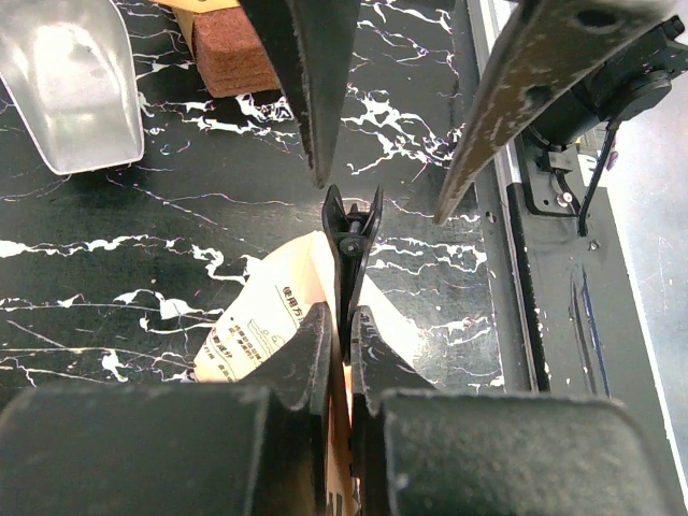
viewer distance to the spot at pixel (272, 118): 34 cm
depth margin the spot at pixel (397, 153) over the black clip located at (349, 228): 20 cm
brown block pixel: (237, 48)
